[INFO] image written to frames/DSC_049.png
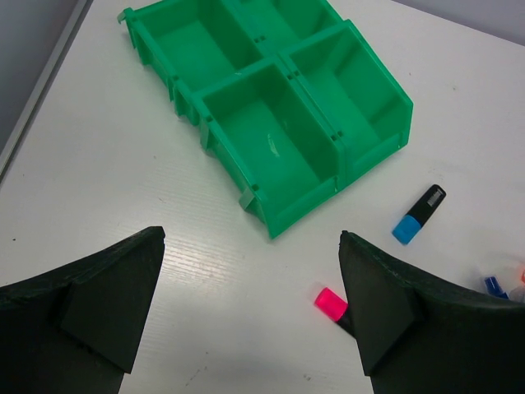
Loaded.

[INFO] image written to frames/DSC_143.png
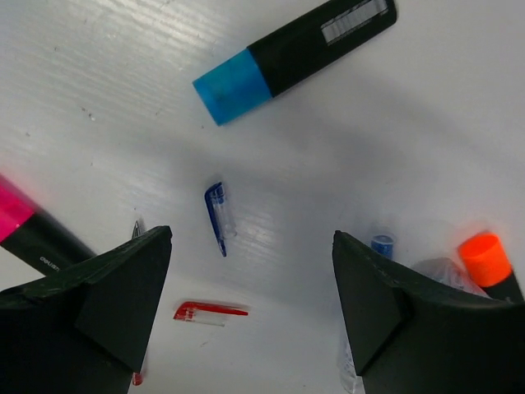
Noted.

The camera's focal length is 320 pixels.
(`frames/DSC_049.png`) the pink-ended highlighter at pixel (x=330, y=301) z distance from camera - 38 cm.
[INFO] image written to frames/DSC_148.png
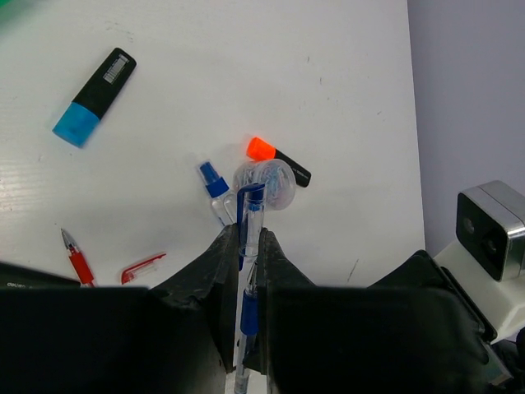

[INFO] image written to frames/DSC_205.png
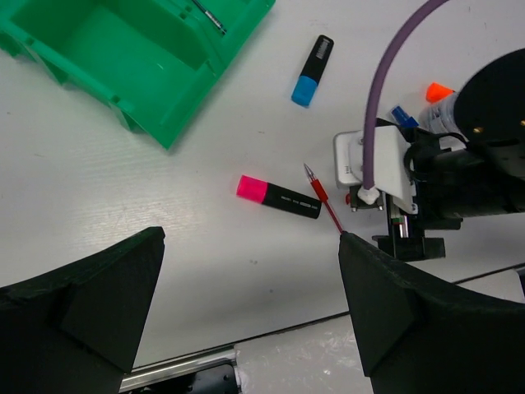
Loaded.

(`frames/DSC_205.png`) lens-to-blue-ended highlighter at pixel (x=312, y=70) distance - 42 cm.
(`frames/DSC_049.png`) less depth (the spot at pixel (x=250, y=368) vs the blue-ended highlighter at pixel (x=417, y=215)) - The spot at pixel (x=250, y=368).
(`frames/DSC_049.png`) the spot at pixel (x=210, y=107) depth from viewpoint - 38 cm.
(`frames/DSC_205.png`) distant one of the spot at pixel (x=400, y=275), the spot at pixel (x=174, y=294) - The spot at pixel (x=174, y=294).
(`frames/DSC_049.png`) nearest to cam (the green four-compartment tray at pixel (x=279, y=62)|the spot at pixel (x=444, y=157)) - The green four-compartment tray at pixel (x=279, y=62).
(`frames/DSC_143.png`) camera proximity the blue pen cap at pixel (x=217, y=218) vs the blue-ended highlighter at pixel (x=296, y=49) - The blue-ended highlighter.
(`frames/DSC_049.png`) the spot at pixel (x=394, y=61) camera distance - 52 cm.
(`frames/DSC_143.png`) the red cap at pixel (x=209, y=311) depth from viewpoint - 23 cm.
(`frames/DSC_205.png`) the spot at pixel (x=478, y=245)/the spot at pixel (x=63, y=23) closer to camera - The spot at pixel (x=63, y=23).
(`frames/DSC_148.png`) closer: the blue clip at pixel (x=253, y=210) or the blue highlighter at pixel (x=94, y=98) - The blue clip.
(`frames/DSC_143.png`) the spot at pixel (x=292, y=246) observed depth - 22 cm.
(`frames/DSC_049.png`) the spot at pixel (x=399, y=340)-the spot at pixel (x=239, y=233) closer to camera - The spot at pixel (x=399, y=340).
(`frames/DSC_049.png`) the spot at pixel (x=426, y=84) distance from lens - 52 cm.
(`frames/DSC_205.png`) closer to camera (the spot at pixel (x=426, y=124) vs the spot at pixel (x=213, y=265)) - The spot at pixel (x=213, y=265).
